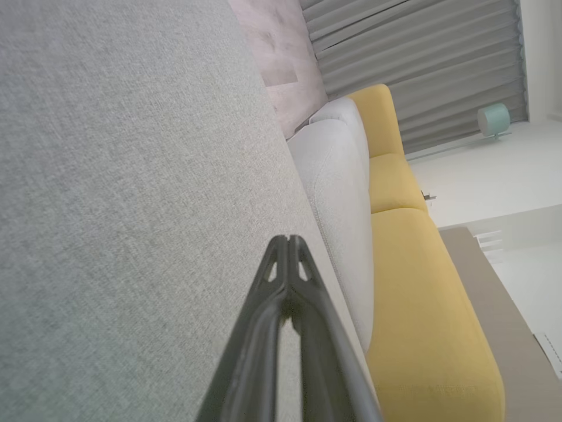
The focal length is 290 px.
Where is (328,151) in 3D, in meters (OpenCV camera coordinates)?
(0.155, -0.195, 0.940)

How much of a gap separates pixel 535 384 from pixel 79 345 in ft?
4.096

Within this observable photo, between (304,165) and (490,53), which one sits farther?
(490,53)

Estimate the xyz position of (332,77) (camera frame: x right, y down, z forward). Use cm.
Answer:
(61.2, -159.6, 343.4)

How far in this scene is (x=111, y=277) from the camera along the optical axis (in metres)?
0.133

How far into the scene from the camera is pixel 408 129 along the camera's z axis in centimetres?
346.9

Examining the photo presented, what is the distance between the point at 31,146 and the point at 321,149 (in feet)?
2.870

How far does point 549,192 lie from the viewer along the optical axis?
1.731 meters

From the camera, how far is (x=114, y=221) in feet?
0.463

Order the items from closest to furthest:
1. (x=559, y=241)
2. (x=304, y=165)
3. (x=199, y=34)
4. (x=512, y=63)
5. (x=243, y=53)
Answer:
1. (x=199, y=34)
2. (x=243, y=53)
3. (x=304, y=165)
4. (x=559, y=241)
5. (x=512, y=63)

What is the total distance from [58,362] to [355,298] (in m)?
0.707

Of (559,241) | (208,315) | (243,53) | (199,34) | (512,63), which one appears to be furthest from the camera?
(512,63)

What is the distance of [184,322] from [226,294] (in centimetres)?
4.1

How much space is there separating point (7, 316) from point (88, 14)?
0.532 ft

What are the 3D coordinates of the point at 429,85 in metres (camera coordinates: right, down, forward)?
(1.688, -1.420, 3.210)

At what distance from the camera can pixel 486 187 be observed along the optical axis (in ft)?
6.888

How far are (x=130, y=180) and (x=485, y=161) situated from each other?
10.093 ft

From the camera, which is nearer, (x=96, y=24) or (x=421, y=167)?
(x=96, y=24)

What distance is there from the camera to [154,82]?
0.193 metres

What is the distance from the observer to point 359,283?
0.779m

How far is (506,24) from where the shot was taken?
2.786 metres

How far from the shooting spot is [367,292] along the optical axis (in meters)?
0.851
